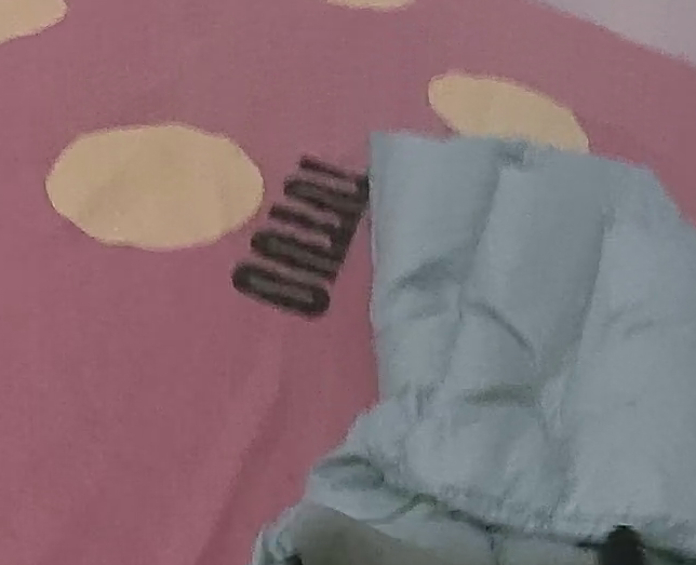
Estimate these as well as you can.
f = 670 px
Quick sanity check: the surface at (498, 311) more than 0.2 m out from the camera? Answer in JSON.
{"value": true}
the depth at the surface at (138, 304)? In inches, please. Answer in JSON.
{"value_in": 10.1}
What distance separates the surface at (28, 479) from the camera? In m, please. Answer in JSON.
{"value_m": 0.194}
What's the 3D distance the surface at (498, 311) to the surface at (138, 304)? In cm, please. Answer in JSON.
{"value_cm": 13.9}
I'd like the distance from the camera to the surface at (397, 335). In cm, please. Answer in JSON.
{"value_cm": 23.1}
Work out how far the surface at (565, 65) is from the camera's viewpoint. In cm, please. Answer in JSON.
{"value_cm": 50.6}
